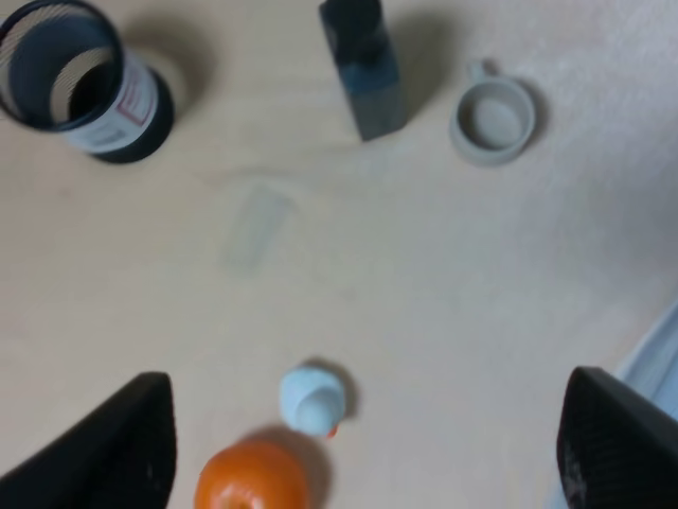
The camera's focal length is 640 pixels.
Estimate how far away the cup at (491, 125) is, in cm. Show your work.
Physical size: about 6.2 cm
Opposite edges: (478, 165), (508, 78)
Apparent size = sqrt((508 - 478)^2 + (165 - 78)^2) = 92 px
Distance from the camera = focal length * physical size / apparent size = 640 * 6.2 / 92 = 43.1 cm
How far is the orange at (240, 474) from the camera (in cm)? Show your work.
Physical size: about 6.8 cm
Opposite edges: (200, 474), (303, 474)
Apparent size = 303 - 200 = 103 px
Distance from the camera = focal length * physical size / apparent size = 640 * 6.8 / 103 = 42.3 cm
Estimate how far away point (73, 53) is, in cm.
46.4
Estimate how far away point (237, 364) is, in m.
0.470
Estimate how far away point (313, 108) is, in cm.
48.6
